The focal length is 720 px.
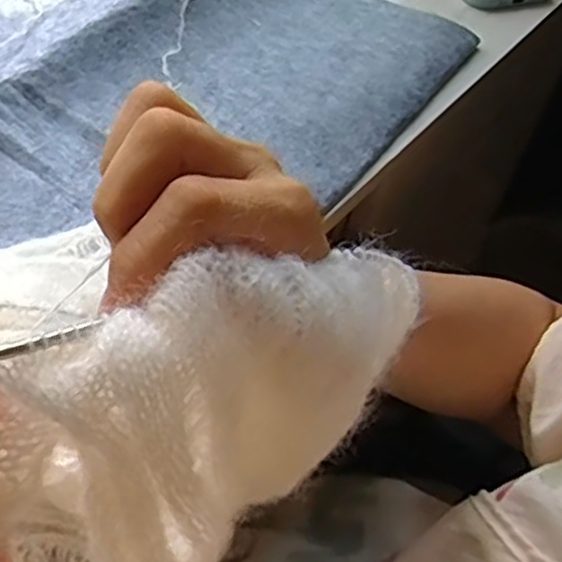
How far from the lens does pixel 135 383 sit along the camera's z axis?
7.05 inches

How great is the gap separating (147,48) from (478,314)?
268 millimetres

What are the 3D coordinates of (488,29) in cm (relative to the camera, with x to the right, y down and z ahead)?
(16.3, -19.8, 54.8)

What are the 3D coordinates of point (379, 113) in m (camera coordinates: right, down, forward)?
(0.064, -0.109, 0.459)

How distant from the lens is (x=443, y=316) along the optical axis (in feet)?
1.186

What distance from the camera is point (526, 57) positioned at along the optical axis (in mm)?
1103

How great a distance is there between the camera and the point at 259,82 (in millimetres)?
472

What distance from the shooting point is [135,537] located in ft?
0.706

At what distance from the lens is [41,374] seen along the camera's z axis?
177 mm

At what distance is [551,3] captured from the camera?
1.945 feet

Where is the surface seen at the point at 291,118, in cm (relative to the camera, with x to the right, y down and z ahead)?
(0.7, -10.5, 45.0)

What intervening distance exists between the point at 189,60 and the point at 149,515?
0.336 m

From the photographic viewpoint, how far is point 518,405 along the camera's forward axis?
39.8 cm

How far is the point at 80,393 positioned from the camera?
179 millimetres

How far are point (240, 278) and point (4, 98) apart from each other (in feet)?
0.953
